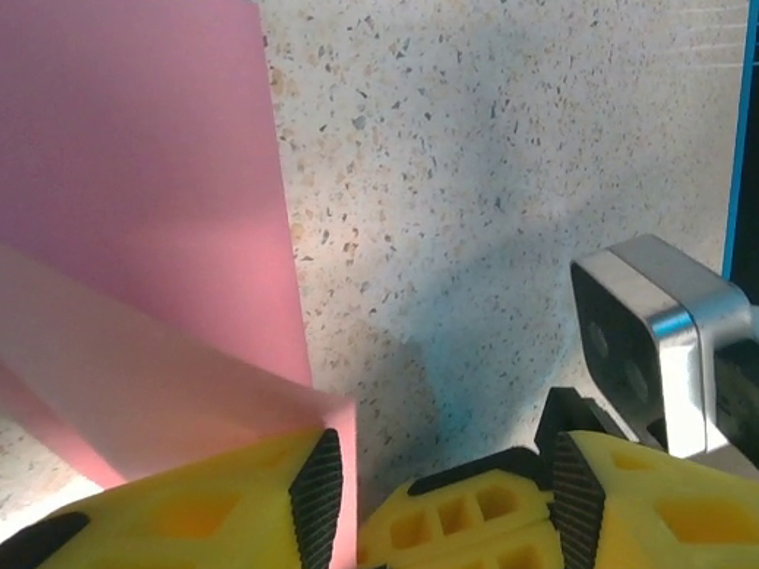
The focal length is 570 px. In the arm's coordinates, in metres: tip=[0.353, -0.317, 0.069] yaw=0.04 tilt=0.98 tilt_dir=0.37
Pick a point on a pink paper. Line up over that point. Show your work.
Pink paper: pixel (155, 398)
Going straight down, the gripper lands at: (247, 375)
Error right in the picture ≈ -0.024 m
Error up in the picture ≈ 0.005 m, after correcting for the viewing angle (in raw pixels, the point is below the landing spot)
Picture right, in the arm's axes = (cos(yaw), sin(yaw)) = (cos(0.04), sin(0.04)) = (0.999, 0.040)
Picture up, in the arm's axes = (-sin(yaw), cos(yaw)) = (-0.040, 0.999)
Move = error right · picture right + error up · picture up = -0.024 · (0.999, 0.040) + 0.005 · (-0.040, 0.999) = (-0.024, 0.004) m
New position = tip + move = (0.353, -0.317) + (-0.024, 0.004) = (0.329, -0.313) m
Distance to move = √((-0.024)² + 0.004²) = 0.024 m
Lined up before the move (within 0.02 m)? 0.024 ≥ 0.02, so no
